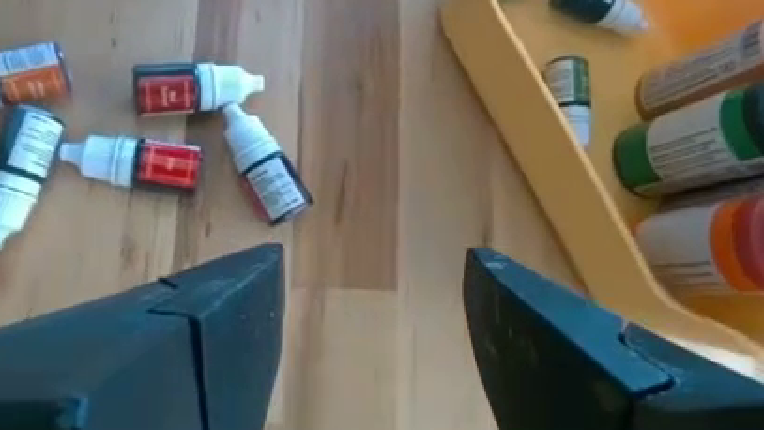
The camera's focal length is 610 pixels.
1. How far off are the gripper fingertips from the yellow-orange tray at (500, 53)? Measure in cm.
15.1 cm
